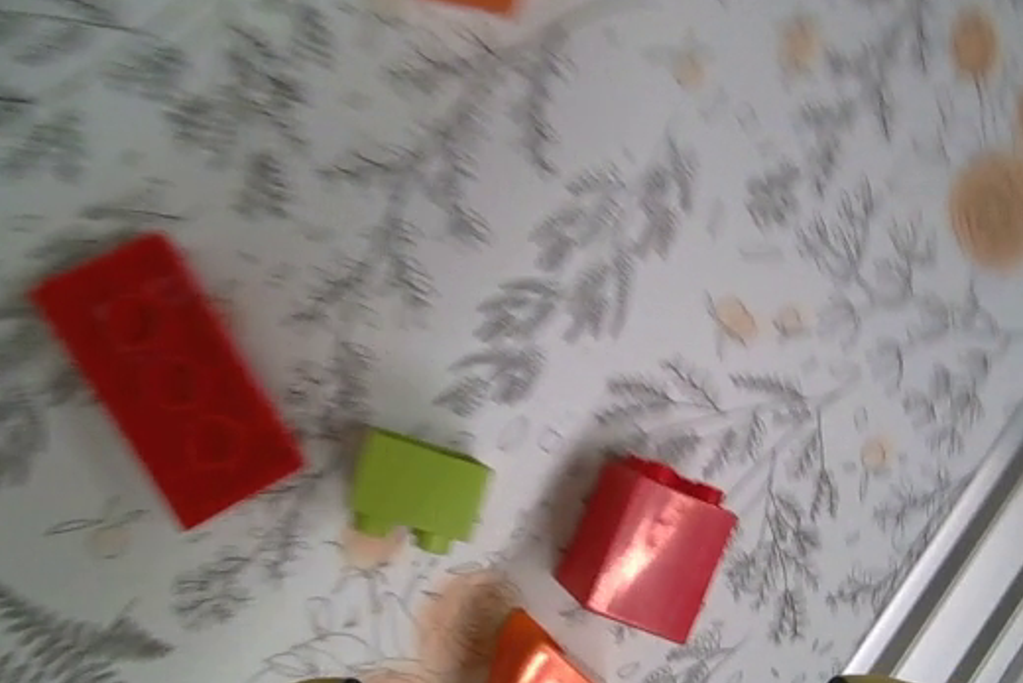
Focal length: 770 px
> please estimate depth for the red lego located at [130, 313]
0.174 m
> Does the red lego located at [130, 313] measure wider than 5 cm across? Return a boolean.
False
